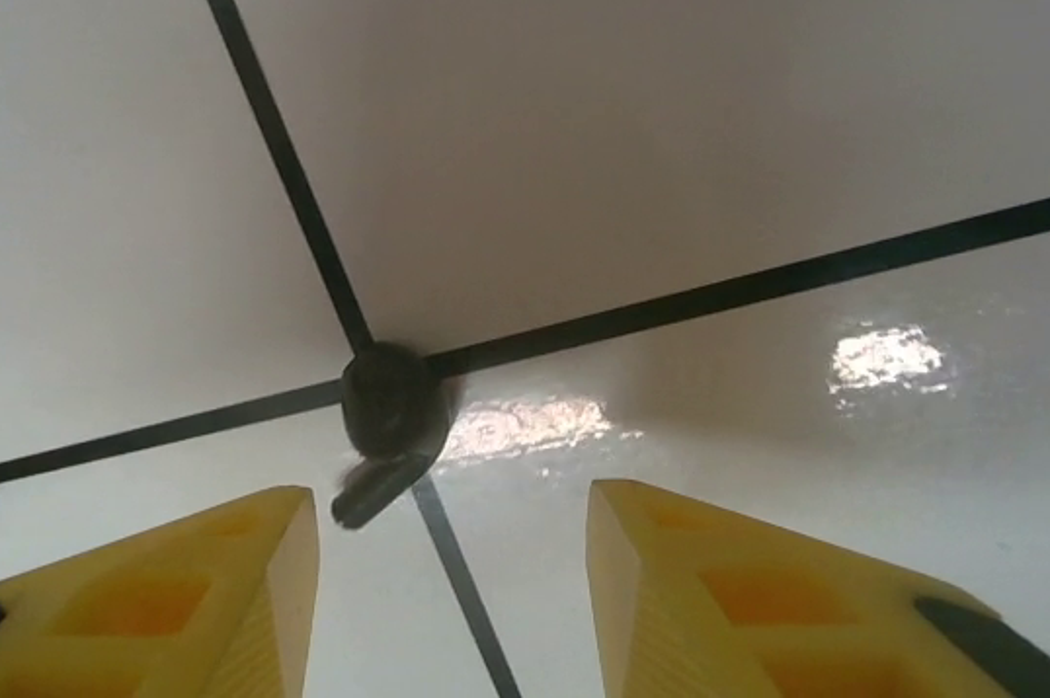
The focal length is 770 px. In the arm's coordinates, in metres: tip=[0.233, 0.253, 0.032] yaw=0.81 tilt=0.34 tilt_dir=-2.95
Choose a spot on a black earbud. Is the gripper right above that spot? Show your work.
Black earbud: pixel (389, 416)
Going straight down, the gripper lands at: (489, 439)
Offset right in the picture ~ -0.012 m
Offset up in the picture ~ 0.007 m
Picture right, in the arm's axes = (cos(yaw), sin(yaw)) = (cos(0.81), sin(0.81)) = (0.689, 0.724)
Picture up, in the arm's axes = (-sin(yaw), cos(yaw)) = (-0.724, 0.689)
Move = offset right * picture right + offset up * picture up = -0.012 * (0.689, 0.724) + 0.007 * (-0.724, 0.689) = (-0.013, -0.004) m
Goal = tip + move = (0.233, 0.253) + (-0.013, -0.004) = (0.220, 0.249) m
Distance to move = sqrt((-0.013)**2 + (-0.004)**2) = 0.014 m
Lined up (within 0.02 m)? 0.014 < 0.02, so yes
